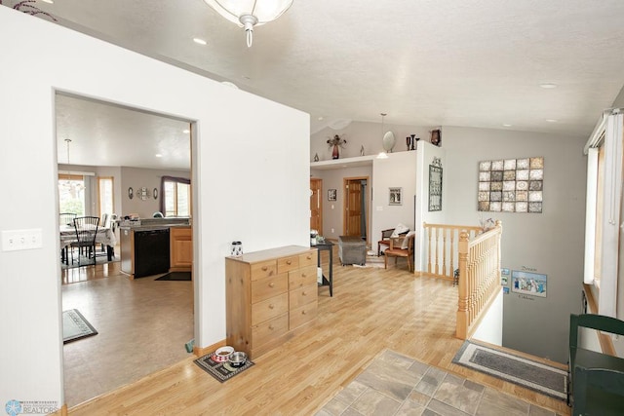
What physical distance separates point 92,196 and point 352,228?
8134 millimetres

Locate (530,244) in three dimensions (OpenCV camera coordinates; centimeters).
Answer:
(403, 66, 543)

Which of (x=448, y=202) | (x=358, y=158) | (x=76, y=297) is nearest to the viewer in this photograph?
(x=76, y=297)

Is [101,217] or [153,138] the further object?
[101,217]

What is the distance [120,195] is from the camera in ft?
29.7

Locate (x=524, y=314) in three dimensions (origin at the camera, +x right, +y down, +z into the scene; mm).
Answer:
(3964, 1986, 5504)

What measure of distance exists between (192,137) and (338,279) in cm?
346

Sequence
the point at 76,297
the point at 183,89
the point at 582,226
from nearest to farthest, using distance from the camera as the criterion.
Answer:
1. the point at 183,89
2. the point at 76,297
3. the point at 582,226

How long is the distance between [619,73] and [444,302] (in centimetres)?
296

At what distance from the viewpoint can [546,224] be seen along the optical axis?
528 cm

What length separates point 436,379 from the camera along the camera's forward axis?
7.52 ft

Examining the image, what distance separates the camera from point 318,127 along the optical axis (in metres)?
8.83

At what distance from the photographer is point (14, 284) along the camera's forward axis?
5.58 feet

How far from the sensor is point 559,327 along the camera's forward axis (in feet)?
17.0

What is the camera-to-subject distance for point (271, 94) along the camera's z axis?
4.90m

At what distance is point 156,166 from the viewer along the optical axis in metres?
9.16

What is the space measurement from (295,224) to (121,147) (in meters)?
4.86

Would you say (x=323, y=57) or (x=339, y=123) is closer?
(x=323, y=57)

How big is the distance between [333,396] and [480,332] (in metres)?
2.23

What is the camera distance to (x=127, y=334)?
2967mm

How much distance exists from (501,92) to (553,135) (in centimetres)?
276

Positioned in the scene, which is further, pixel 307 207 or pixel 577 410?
pixel 307 207

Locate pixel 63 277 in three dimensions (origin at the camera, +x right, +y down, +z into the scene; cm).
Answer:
(-434, 121, 515)
